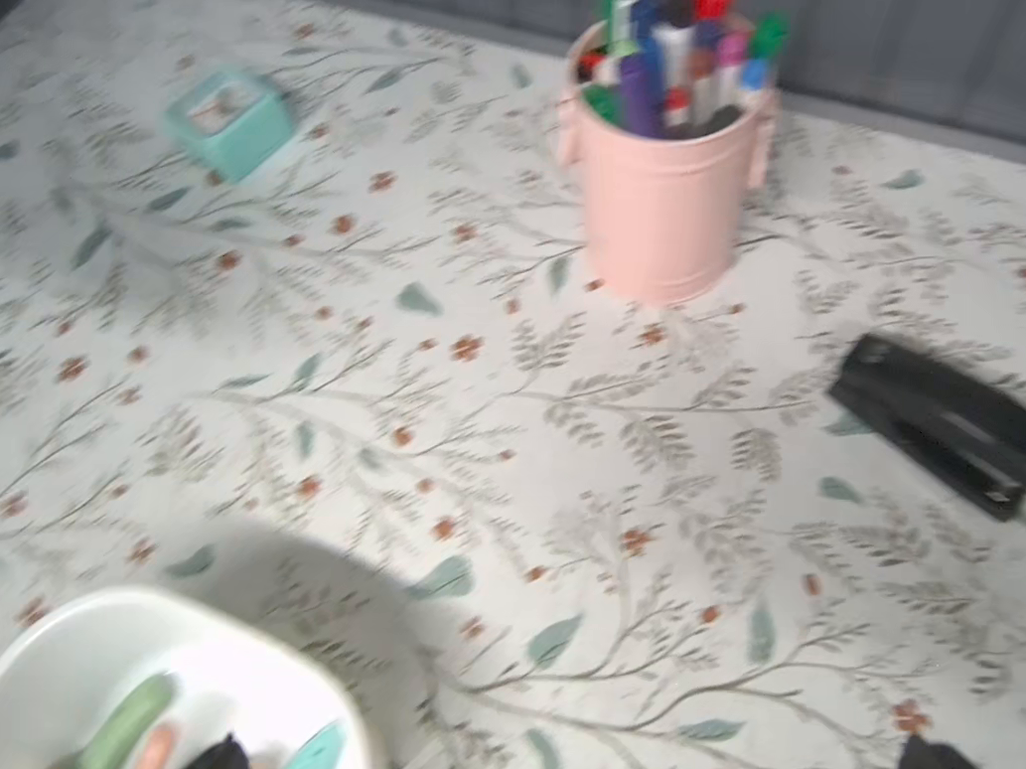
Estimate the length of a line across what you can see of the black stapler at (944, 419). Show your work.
Actual span ≈ 4.8 cm
Edge pixels: (915, 461), (973, 379)
Span in pixels = √((973 - 915)² + (461 - 379)²) = 100 px
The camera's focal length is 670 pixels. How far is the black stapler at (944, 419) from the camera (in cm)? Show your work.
Distance from the camera = focal length × actual span / span in pixels = 670 × 4.8 / 100 = 32.2 cm
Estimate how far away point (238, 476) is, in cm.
36.3
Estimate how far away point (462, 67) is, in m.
0.510
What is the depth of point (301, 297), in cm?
41.7
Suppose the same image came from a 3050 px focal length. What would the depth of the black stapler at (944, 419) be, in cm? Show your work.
Distance from the camera = focal length × actual span / span in pixels = 3050 × 4.8 / 100 = 146.4 cm
